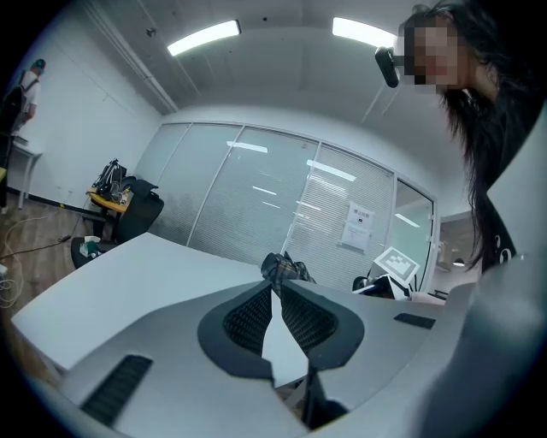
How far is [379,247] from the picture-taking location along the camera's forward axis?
43.76 inches

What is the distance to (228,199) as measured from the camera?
133.0cm

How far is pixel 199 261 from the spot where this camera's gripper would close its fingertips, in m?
0.783

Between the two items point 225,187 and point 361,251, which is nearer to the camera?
point 361,251

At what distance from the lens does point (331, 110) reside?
145.6cm

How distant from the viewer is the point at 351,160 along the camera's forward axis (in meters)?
1.300

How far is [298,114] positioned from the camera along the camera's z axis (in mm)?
1483

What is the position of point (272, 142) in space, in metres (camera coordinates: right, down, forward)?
(-0.029, -0.914, 1.424)

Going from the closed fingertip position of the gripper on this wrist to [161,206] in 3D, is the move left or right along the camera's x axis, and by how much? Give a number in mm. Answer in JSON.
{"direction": "left", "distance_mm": 848}

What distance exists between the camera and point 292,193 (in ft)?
4.257

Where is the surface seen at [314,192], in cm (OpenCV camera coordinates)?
(41.2, -25.9, 127.3)

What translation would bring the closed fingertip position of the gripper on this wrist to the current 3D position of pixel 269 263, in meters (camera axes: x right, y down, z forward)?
(-0.017, 0.032, 0.128)

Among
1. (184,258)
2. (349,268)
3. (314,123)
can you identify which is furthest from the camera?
(314,123)

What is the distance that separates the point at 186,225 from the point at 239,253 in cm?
71.4

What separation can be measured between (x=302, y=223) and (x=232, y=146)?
1.256m

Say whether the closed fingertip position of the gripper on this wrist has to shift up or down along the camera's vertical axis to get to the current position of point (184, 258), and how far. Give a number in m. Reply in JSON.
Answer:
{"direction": "down", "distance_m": 0.180}

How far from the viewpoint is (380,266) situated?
0.171m

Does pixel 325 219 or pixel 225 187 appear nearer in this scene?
pixel 325 219

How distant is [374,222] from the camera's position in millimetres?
1160

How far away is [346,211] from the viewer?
47.65 inches

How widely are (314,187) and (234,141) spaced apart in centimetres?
114.3

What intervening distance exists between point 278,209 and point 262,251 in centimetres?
43.9

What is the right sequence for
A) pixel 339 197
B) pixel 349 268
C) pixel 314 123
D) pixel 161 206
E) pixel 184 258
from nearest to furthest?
pixel 184 258, pixel 161 206, pixel 349 268, pixel 339 197, pixel 314 123

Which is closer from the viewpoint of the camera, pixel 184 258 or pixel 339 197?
pixel 184 258

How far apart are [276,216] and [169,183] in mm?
1489

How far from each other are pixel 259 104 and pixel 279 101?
31.4 cm

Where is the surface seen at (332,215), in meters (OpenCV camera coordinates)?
(0.571, -0.030, 1.220)
